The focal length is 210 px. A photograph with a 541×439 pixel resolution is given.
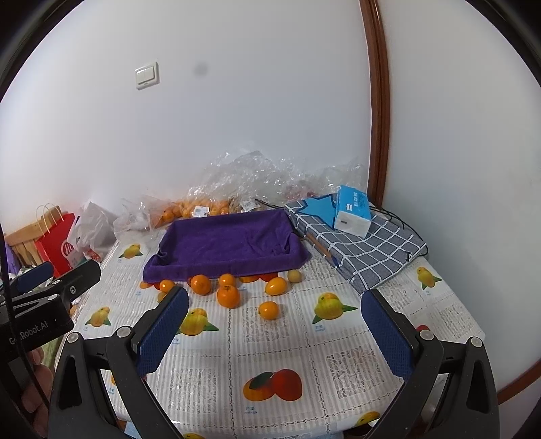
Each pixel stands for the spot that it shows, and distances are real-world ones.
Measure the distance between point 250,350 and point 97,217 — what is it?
0.715m

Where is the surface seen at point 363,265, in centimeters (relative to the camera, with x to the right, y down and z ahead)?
(17.6, 7.0, 38.3)

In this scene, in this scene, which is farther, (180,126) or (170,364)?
(180,126)

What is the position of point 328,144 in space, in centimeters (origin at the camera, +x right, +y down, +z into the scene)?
(19.3, -30.6, 67.8)

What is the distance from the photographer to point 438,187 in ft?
1.468

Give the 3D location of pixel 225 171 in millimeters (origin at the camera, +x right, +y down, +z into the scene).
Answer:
(-165, -199, 670)

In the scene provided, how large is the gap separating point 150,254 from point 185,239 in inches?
4.40

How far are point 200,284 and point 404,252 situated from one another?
441mm

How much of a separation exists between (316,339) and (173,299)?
0.271 meters

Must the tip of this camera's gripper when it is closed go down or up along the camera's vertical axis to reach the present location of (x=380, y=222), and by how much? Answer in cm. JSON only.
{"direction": "up", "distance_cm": 5.7}

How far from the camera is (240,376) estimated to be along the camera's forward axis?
9.73 inches

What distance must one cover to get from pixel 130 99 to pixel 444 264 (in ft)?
3.743

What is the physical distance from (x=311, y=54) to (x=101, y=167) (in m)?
0.876

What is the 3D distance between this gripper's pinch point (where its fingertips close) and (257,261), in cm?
29.0

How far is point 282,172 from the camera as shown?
68.2cm

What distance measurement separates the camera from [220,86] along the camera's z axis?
20.99 inches

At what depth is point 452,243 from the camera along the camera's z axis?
1.376ft

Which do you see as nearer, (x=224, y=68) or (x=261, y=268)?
(x=261, y=268)

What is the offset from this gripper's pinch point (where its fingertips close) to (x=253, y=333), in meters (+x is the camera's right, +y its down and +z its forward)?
(-0.035, 0.132, 0.180)

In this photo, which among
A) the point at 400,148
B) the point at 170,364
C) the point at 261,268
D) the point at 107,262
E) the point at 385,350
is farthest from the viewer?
the point at 400,148

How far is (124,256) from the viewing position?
0.489 meters

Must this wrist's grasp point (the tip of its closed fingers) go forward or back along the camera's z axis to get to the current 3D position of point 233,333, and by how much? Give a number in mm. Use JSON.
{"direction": "forward", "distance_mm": 180}

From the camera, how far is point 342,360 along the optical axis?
25.7 centimetres

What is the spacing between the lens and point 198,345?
28.8 centimetres

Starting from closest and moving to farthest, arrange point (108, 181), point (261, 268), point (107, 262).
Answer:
point (261, 268) < point (107, 262) < point (108, 181)

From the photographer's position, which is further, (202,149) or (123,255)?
(202,149)

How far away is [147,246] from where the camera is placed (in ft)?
1.732
